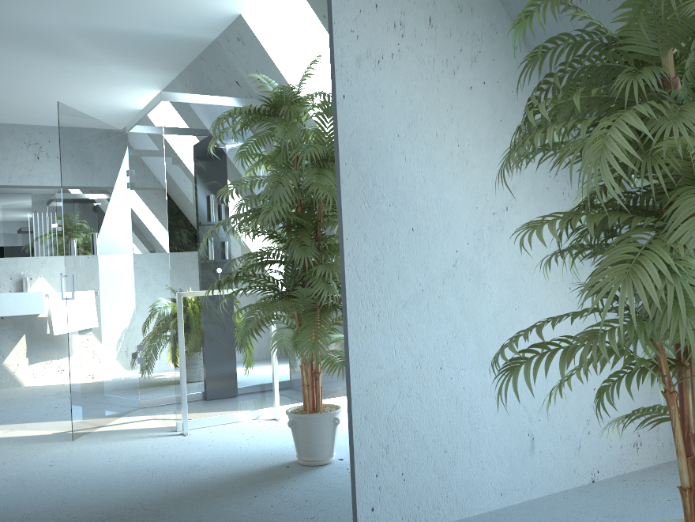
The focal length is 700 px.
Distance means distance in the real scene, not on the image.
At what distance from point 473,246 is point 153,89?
4.21ft

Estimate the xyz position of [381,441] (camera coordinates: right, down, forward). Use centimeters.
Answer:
(12, 63, 244)

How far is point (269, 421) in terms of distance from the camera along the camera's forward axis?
226cm

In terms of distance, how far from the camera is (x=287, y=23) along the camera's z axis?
234 centimetres

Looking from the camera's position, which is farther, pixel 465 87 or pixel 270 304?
pixel 465 87

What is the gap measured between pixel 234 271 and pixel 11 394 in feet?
2.33

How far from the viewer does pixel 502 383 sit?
161 cm

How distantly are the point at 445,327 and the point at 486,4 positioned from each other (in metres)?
1.28

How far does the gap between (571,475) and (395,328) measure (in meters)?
1.07

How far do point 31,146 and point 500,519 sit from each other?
201 centimetres

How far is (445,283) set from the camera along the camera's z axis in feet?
8.52

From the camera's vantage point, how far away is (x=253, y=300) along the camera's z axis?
2246 millimetres

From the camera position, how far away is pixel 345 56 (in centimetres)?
242

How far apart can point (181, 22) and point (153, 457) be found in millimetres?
1317

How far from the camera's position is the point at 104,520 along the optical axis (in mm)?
2004

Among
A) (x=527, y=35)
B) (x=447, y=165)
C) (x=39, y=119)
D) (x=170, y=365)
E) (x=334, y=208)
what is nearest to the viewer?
(x=39, y=119)

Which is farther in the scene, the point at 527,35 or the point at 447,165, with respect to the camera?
the point at 527,35

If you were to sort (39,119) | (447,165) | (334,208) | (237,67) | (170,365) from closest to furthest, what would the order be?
(39,119) < (170,365) < (237,67) < (334,208) < (447,165)

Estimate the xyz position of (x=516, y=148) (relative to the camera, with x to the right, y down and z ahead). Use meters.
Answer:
(0.37, -0.25, 1.54)

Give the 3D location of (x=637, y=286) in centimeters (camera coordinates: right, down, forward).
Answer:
(53, 5, 128)

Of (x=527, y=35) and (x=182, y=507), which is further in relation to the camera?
(x=527, y=35)

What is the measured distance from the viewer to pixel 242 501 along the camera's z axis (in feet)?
7.24

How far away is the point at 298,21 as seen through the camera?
2.36 m
